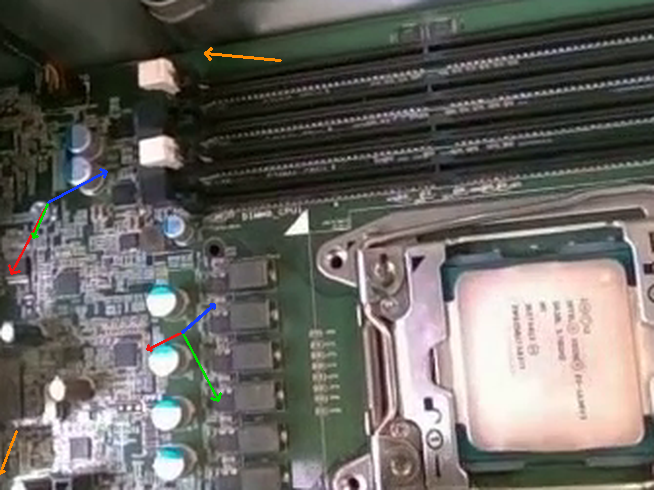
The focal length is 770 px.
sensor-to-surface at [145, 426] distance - 0.198 metres
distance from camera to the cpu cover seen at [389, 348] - 0.187 metres
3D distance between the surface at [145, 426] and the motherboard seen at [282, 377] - 0.039 metres
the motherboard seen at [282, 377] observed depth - 0.194 metres
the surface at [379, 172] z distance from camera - 0.198 metres
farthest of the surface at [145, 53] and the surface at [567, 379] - the surface at [145, 53]
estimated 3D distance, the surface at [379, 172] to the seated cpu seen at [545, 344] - 0.058 metres
